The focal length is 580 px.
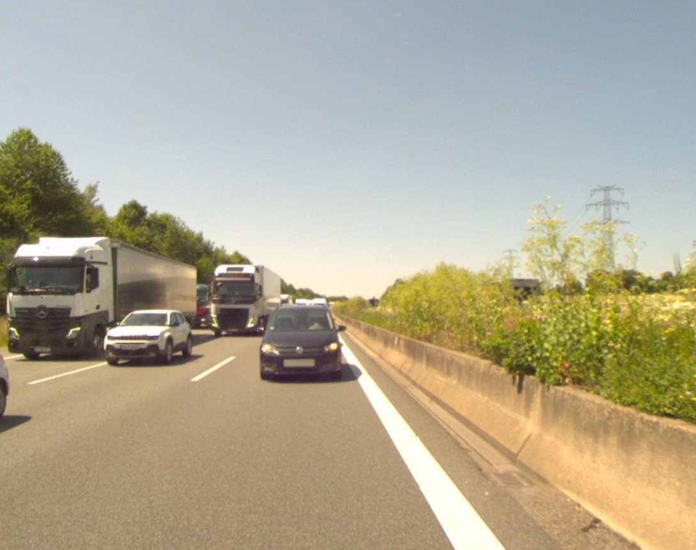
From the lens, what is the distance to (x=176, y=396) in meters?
10.7

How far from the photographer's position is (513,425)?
6161 mm

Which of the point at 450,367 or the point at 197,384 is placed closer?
the point at 450,367

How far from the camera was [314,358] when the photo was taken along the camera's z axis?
11.7 meters

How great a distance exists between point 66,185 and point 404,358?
1526 inches

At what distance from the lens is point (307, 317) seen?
44.6ft

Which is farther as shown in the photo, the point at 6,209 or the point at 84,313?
the point at 6,209

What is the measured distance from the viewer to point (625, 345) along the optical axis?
16.1ft

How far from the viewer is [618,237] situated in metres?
6.02

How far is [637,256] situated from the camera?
5.67m

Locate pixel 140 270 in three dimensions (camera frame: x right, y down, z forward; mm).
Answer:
(-8294, -131, 22255)

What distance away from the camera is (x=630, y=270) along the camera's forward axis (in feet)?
19.0

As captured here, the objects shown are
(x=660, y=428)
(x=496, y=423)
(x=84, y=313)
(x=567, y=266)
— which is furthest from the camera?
(x=84, y=313)

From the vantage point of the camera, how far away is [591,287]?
6.04 m

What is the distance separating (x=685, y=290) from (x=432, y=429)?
3.44 m

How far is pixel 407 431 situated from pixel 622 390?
3763 millimetres

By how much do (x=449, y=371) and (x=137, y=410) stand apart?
5.16m

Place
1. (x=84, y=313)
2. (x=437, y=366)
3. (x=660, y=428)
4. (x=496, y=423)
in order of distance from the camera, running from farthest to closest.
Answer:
(x=84, y=313), (x=437, y=366), (x=496, y=423), (x=660, y=428)

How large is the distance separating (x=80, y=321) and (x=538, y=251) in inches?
584

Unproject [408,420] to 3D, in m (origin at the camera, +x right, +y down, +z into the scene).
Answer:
(0.85, 2.15, 8.41)

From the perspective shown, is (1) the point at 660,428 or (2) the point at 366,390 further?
(2) the point at 366,390

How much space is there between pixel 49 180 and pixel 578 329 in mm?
46000

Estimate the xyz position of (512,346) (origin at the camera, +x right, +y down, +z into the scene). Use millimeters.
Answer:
(1717, 786, 6315)
